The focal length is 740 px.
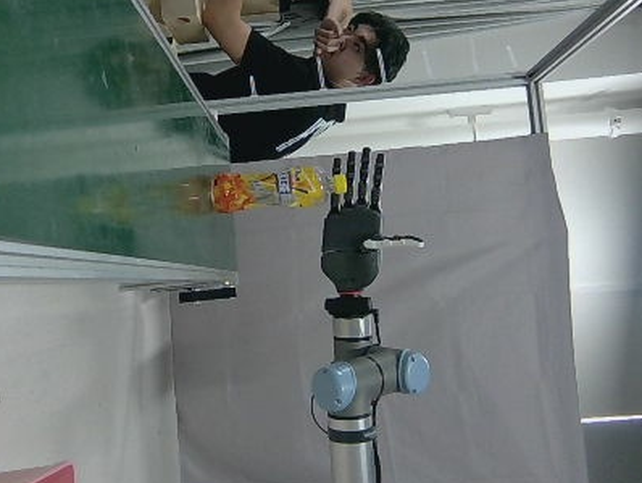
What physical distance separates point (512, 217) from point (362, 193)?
0.509 meters

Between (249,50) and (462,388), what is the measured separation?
1004mm

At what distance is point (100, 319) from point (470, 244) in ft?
3.022

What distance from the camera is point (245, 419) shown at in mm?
1764

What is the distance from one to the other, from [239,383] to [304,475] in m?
0.256

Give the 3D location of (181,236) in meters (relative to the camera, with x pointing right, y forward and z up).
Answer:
(-0.171, 0.908, 0.006)

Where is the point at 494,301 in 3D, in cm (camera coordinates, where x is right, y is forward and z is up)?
(40.1, 177.8, -13.7)

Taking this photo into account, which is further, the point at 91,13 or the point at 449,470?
the point at 449,470

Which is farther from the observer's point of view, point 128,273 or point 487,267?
point 487,267

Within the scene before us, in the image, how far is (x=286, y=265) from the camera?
69.56 inches

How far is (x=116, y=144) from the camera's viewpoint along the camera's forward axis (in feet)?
2.012

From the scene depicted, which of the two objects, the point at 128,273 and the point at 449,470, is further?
the point at 449,470

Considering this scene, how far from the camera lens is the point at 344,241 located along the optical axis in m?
1.413

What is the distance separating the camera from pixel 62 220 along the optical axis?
460 mm

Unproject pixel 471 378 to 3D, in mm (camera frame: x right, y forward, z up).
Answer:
(346, 1774, -315)

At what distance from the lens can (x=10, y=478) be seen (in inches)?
27.48

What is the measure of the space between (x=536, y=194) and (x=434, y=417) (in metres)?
0.570

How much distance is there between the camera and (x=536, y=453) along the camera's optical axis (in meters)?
1.768

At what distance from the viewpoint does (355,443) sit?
1273 mm

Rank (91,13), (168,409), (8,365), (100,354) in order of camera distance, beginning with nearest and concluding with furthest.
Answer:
(91,13) < (8,365) < (100,354) < (168,409)

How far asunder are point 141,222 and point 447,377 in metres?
1.219

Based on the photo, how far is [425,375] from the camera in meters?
1.356

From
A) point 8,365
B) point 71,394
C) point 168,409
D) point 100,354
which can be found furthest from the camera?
point 168,409
